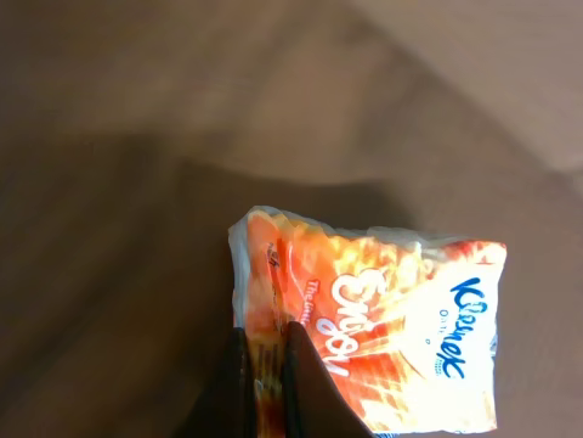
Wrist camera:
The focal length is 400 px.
Prompt: the depth at pixel (68, 119)? Tell me briefly.
Response: Estimated at 11.5 centimeters.

Prompt: Is the camera more than 5 centimeters away from pixel (405, 310)?
Response: Yep

Prompt: What's the camera's distance to pixel (109, 27)? Tell me briefly.
Response: I'd say 12.6 centimeters.

Prompt: Has pixel (542, 241) got more than 10 centimeters of space between it and the camera?
Response: Yep

Prompt: Between pixel (286, 378) and pixel (33, 56), which is at greater depth? Tell me briefly.
Response: pixel (33, 56)

